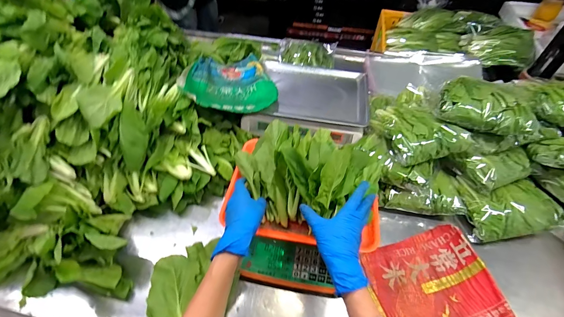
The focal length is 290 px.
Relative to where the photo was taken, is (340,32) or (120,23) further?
(340,32)

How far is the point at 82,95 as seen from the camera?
0.572m

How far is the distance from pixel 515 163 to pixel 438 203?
0.218 meters

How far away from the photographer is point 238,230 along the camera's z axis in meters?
0.436

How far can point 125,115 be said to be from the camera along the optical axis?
61.2 centimetres

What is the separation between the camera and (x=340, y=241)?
0.433m

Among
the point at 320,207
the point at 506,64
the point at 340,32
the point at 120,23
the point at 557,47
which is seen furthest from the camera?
the point at 340,32

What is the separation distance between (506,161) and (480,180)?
3.68 inches

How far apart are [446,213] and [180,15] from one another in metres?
2.346

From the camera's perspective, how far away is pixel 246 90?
32.01 inches

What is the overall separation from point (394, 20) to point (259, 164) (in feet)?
4.339

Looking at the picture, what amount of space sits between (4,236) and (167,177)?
32.0cm

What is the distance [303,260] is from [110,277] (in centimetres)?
37.8

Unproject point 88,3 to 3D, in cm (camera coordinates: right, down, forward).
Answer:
(-49.5, -39.7, 73.3)

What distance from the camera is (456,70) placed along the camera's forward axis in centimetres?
111.7

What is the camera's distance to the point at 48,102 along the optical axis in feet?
1.844

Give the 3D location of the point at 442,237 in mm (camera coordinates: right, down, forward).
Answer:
(356, 175, 635)

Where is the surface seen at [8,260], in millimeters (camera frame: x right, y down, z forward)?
(-554, 206, 580)

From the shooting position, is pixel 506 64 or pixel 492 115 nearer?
pixel 492 115

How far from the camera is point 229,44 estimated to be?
115.0cm

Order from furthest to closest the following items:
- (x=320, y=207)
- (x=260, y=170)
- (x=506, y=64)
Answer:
(x=506, y=64) → (x=260, y=170) → (x=320, y=207)

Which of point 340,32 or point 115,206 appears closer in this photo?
point 115,206

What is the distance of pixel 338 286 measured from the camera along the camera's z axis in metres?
0.391
